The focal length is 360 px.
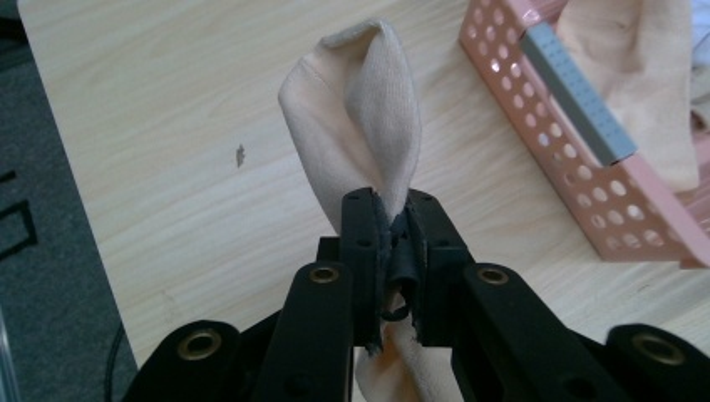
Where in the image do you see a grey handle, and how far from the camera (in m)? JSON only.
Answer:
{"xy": [578, 92], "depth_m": 0.173}

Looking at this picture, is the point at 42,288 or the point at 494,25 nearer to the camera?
the point at 494,25

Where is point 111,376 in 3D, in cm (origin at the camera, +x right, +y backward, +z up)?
(-53.5, -79.1, -38.4)

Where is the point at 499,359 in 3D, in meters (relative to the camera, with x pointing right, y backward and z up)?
(0.022, -0.056, -0.025)

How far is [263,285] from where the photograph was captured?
9.26 inches

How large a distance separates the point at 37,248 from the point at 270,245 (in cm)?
93.1

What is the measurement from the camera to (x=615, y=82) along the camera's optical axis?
0.237 metres

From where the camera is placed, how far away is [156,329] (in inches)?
9.02

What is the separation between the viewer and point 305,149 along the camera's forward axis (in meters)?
0.128

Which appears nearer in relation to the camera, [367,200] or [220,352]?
[220,352]

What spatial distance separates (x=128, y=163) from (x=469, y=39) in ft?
0.844

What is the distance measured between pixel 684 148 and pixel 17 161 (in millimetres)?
1254

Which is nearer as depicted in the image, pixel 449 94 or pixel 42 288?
pixel 449 94

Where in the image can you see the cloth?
(360, 126)

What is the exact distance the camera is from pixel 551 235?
0.792 feet

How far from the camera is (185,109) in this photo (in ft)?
0.865

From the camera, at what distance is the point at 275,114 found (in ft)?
0.861

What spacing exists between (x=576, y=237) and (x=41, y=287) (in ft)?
3.510

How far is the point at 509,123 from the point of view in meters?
0.260
